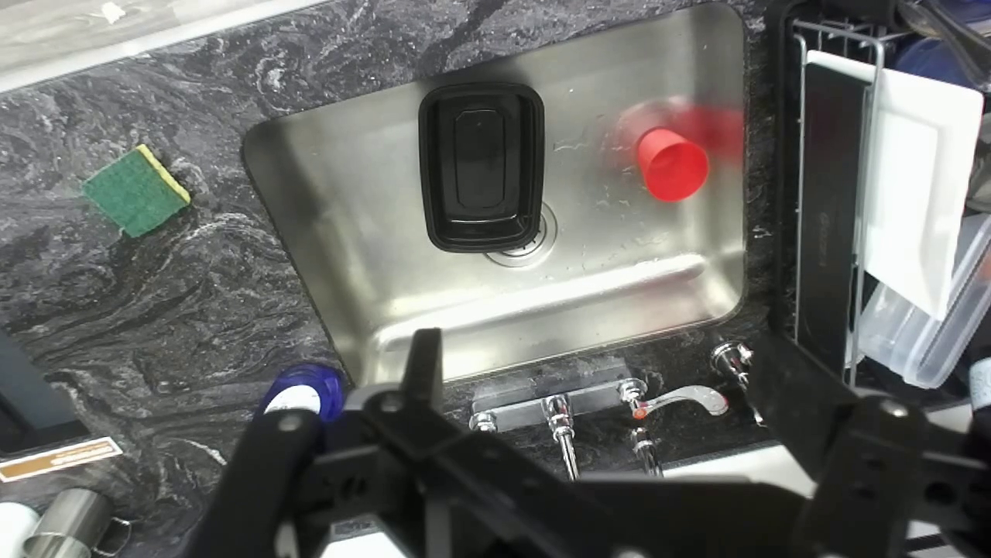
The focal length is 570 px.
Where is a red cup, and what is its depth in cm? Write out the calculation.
Pixel: (673, 163)
Endpoints: (659, 128), (688, 198)
Size in pixels = √((688 - 659)² + (198 - 128)²) = 76 px
Actual size ≈ 9.4 cm
Distance = focal length × actual size / size in pixels = 570 × 9.4 / 76 = 70.5 cm
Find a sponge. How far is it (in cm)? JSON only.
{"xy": [135, 193], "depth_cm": 60.4}
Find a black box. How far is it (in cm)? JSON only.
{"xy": [481, 167], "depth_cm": 75.6}
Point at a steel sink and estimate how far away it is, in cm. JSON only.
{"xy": [349, 187], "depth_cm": 76.0}
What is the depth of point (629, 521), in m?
0.079
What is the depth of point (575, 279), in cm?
86.2
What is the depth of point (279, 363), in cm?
75.3
